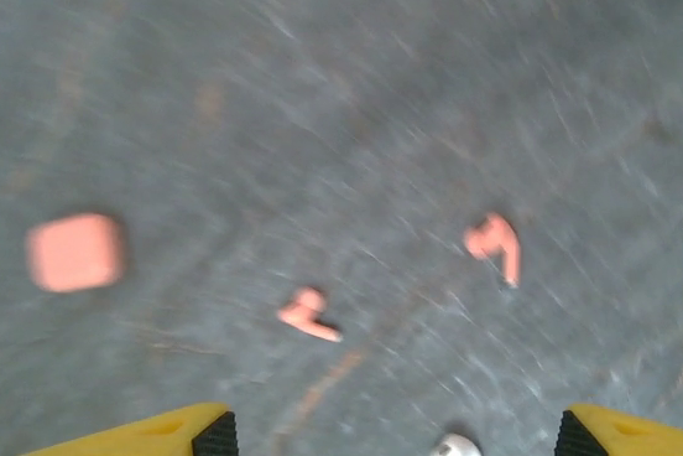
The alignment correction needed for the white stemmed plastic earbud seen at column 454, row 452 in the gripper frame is 0.03 m to the right and 0.12 m down.
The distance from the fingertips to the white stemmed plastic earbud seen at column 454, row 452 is 0.16 m.
